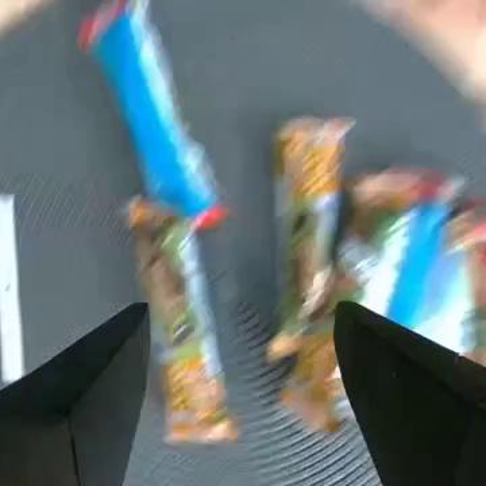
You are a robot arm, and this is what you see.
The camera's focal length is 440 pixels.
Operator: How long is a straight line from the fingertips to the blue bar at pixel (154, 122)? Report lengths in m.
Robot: About 0.138 meters straight-line.
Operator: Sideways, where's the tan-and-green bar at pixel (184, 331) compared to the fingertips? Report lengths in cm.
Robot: From here, 1.9 centimeters left.
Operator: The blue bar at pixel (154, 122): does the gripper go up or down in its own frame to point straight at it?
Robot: Go up.
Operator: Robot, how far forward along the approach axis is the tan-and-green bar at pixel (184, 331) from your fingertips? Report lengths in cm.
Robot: Still 9.2 centimeters.
